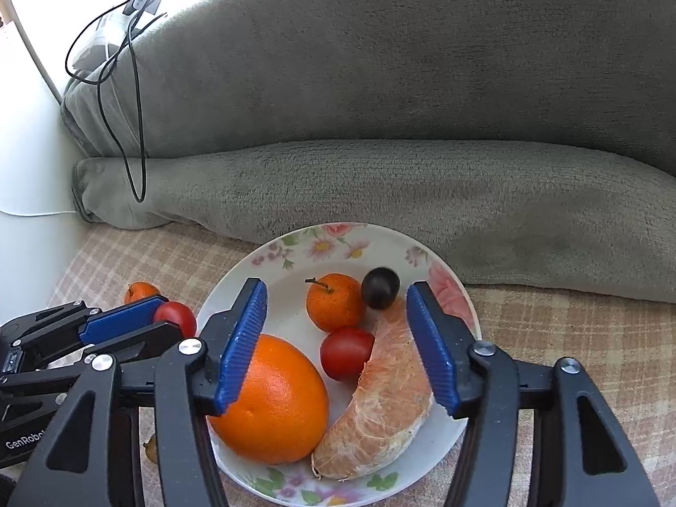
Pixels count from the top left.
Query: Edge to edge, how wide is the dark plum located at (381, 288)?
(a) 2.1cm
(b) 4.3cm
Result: a
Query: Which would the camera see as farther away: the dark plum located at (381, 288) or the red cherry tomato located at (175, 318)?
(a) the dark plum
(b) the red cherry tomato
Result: a
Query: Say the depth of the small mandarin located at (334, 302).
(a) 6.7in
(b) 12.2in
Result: a
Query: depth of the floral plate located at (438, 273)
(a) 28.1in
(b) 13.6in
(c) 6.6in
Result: c
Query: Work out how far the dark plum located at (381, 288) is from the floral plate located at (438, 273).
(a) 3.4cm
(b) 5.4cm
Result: a
